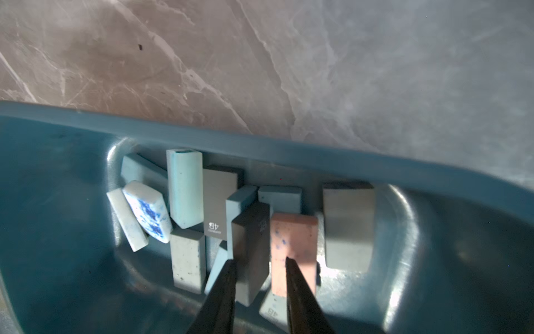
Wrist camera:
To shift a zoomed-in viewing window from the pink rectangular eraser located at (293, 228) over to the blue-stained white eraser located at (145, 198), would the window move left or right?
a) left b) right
a) left
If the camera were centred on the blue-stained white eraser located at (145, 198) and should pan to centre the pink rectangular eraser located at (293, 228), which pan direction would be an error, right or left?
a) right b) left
b) left
